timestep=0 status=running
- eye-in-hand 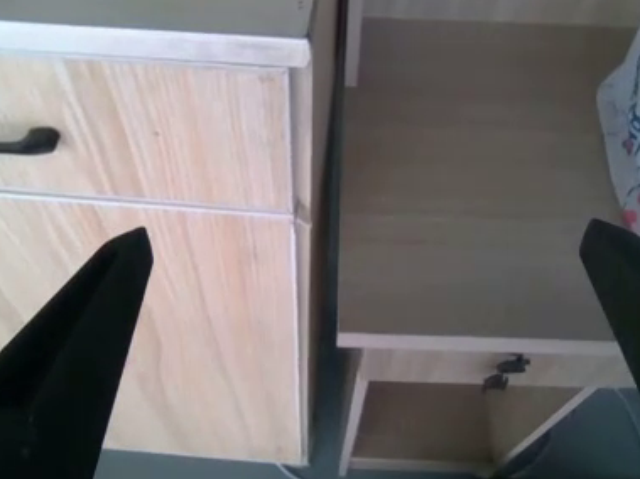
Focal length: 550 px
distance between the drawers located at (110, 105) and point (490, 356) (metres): 0.396
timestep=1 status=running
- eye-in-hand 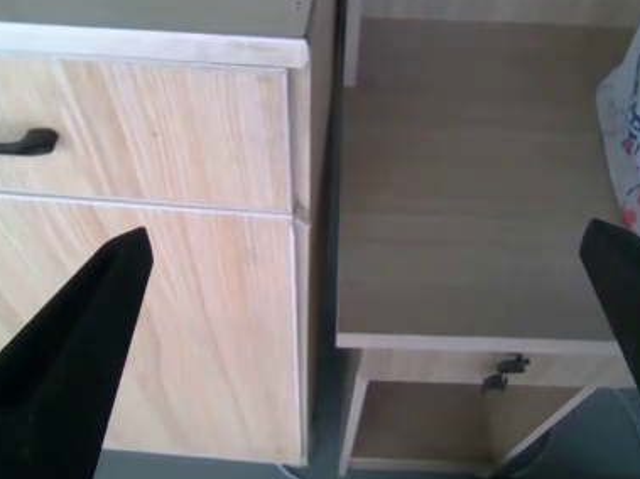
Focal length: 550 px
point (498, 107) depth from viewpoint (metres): 0.665
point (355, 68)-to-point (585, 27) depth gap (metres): 0.102
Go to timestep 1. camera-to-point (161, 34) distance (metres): 0.301
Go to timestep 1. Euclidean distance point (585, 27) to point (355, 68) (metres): 0.339
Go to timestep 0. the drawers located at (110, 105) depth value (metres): 0.348
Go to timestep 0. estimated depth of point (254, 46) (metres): 0.303
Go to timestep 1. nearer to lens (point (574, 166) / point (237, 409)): point (574, 166)
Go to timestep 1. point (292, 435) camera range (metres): 0.865
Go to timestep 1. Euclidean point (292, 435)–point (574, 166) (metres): 0.562
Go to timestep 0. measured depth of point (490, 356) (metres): 0.531
